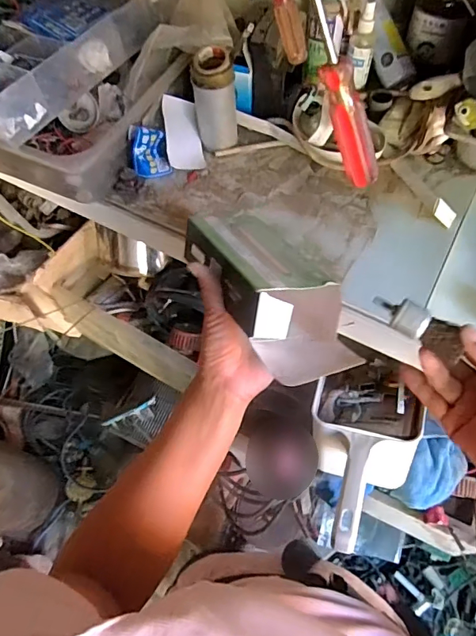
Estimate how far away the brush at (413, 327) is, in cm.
36.3
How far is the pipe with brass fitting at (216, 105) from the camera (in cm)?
64.1
